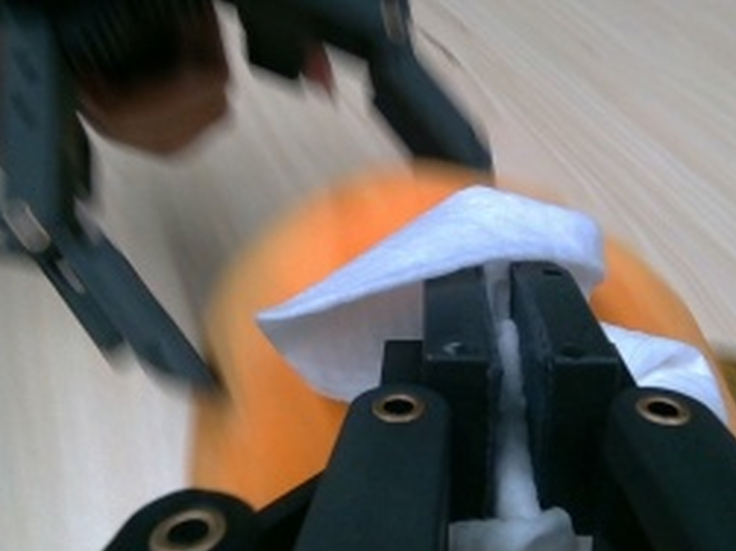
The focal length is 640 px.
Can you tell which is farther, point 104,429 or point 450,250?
point 104,429

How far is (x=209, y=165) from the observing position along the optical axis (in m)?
0.328

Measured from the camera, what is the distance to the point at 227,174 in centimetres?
32.3

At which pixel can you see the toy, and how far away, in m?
(291,391), 0.108 m

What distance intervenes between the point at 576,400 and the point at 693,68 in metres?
0.354

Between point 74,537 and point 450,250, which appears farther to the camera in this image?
point 74,537

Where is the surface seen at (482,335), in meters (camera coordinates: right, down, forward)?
(0.014, 0.007, 0.079)

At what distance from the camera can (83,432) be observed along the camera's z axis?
0.758 feet

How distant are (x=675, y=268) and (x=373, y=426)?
229mm

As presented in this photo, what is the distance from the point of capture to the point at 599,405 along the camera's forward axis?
0.073 m

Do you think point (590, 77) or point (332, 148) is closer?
point (332, 148)

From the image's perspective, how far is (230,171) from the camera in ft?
1.062

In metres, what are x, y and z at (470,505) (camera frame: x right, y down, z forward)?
(0.013, 0.028, 0.078)

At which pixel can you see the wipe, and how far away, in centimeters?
(467, 235), 10.1 centimeters

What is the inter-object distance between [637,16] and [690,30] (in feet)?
0.118

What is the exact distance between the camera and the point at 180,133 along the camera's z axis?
0.215 metres

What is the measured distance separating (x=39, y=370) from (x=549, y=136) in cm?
25.2

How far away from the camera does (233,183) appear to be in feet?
1.042

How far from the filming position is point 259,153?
33.2 centimetres
